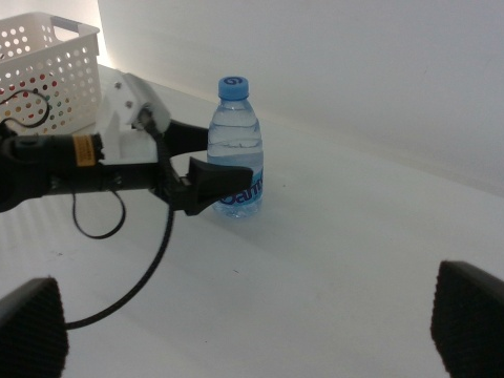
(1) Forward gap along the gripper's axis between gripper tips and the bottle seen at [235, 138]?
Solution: 15.5 in
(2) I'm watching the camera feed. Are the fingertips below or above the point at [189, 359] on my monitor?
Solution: above
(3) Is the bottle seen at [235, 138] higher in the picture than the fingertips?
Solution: yes
